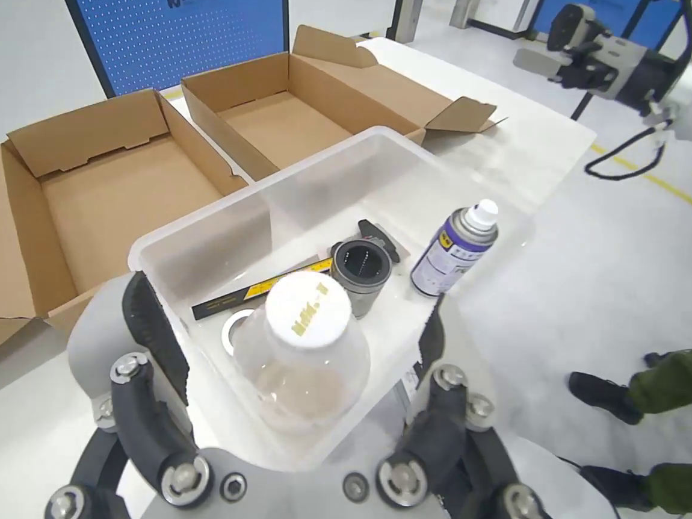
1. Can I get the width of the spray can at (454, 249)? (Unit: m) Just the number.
0.045
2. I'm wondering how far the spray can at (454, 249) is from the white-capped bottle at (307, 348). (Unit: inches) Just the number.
8.4
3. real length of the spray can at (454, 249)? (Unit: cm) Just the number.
11.3
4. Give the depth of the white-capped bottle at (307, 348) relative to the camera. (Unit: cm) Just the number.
9.0
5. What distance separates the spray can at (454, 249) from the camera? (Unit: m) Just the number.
0.251
